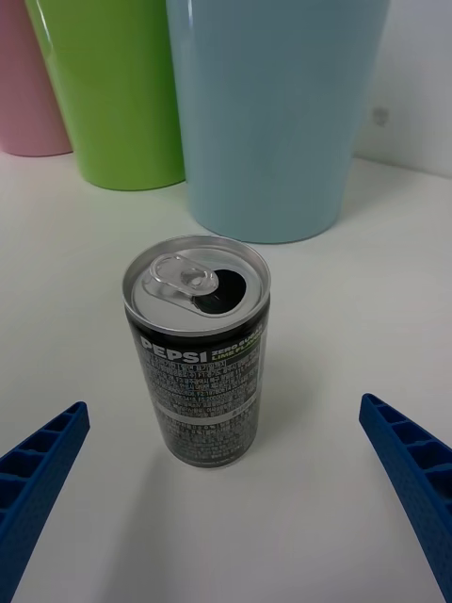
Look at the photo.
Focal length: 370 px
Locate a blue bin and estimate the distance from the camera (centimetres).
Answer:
(268,108), 24.4 centimeters
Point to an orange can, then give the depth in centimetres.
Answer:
This image doesn't seem to have an orange can in it.
